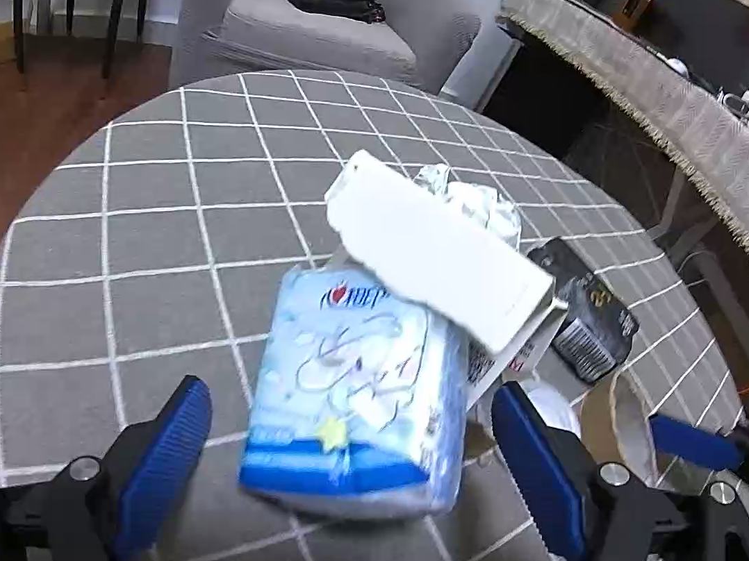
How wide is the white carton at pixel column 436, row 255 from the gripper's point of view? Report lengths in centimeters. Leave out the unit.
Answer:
2.8
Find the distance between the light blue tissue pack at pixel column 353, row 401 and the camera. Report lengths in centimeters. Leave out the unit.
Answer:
10.0
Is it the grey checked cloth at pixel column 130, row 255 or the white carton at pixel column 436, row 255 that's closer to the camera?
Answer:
white carton
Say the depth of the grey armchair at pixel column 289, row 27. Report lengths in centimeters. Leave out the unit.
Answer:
84.7
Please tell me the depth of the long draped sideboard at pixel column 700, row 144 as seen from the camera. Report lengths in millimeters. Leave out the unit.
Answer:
660
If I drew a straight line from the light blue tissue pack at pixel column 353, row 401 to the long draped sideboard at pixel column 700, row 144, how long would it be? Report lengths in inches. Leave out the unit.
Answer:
39.1
